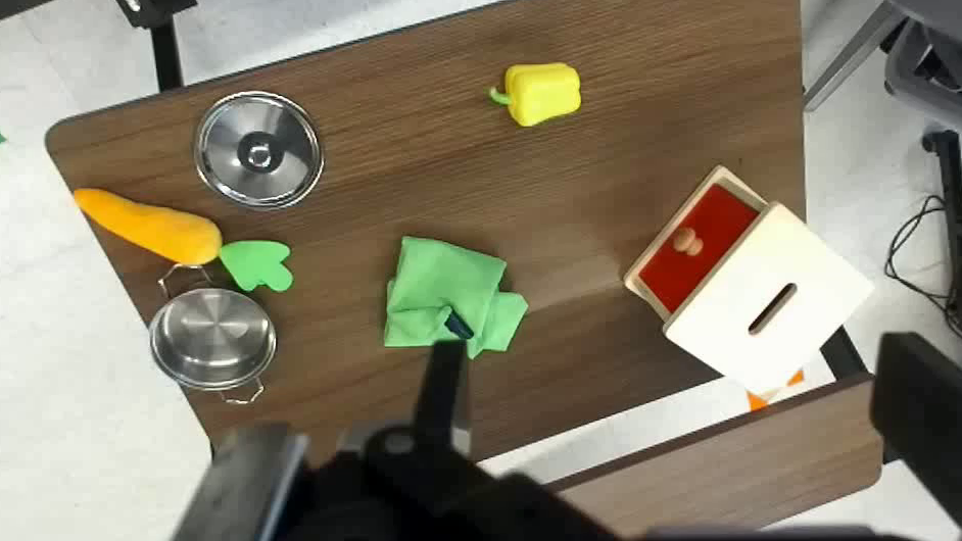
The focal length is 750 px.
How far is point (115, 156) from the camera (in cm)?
57.2
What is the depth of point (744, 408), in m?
1.80
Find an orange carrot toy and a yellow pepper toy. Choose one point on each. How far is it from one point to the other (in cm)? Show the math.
Orange carrot toy: at (150, 225), depth ≈ 57.3 cm
Yellow pepper toy: at (543, 94), depth ≈ 59.3 cm
Gap in the image plane ≈ 31.8 cm
Depth gap = 59.3 - 57.3 = 2.0 cm
Total distance = √(gap in the image plane² + depth gap²) = √(31.8² + 2.0²) = 31.9 cm
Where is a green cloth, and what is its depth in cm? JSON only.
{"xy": [446, 290], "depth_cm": 64.4}
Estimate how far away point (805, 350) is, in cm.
69.9
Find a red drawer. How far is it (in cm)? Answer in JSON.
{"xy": [711, 252], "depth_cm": 66.3}
